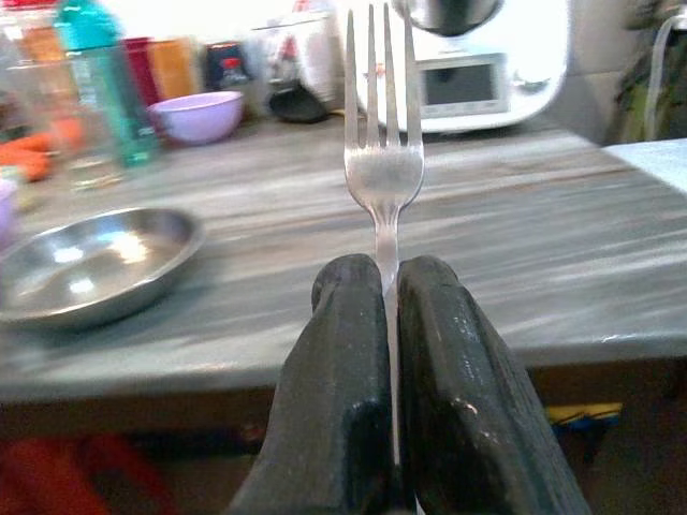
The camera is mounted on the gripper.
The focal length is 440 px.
the silver metal fork seen at (383,160) z-depth (inches) ... 5.0
camera range to pixel (569,225) (inches) ... 13.4
pixel (349,113) depth from viewpoint (inches) ... 5.4
pixel (248,175) vs pixel (380,240) depth delta (inches) ... 16.5
depth of pixel (321,50) (inches) ... 29.6
